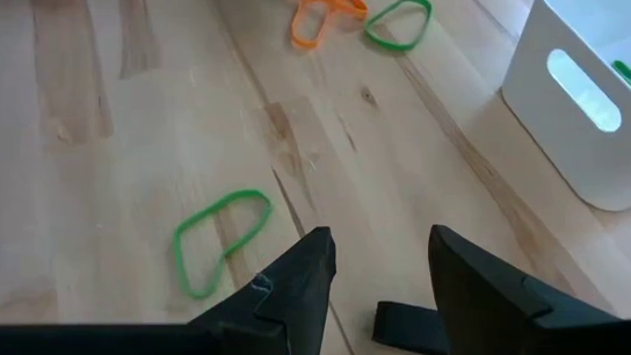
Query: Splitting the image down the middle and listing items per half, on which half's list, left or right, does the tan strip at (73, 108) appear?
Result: left
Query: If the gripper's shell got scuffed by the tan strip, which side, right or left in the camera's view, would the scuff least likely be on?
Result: right
